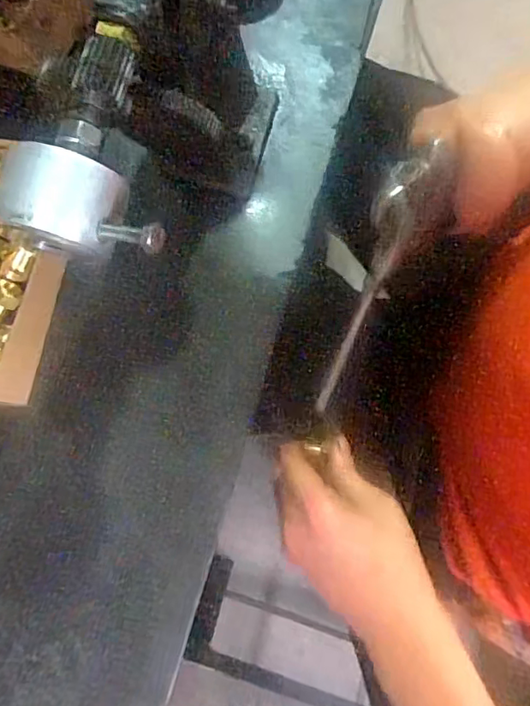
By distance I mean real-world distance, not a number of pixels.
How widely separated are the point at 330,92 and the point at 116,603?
0.37 meters

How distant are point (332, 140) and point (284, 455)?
220mm

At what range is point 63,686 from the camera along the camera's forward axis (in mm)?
340

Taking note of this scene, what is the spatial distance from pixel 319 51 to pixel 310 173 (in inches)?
3.85

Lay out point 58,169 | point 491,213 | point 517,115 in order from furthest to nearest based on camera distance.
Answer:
point 491,213
point 517,115
point 58,169

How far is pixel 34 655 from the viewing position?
341 mm

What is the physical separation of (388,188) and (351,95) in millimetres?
145

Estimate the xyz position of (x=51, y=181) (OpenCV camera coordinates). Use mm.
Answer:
(-73, -59, 182)

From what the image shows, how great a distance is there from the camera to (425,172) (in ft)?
0.93

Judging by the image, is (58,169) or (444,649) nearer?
(58,169)

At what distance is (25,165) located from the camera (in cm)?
18.1

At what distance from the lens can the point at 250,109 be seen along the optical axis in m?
0.37

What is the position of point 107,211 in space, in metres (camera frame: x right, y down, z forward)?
(-0.058, -0.052, 0.195)

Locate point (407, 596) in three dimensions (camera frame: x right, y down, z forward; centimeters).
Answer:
(7.7, 12.9, 31.7)

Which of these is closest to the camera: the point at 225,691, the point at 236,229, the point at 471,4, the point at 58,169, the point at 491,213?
the point at 58,169

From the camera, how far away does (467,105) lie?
0.30 m

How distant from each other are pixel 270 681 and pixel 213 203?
0.46m

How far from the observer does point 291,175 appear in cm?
37.2

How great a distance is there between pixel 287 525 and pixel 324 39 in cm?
33.8

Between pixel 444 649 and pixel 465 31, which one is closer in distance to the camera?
pixel 444 649

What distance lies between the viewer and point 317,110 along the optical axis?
0.38 m

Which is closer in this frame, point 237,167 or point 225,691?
point 237,167

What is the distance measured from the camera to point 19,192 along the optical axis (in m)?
0.18
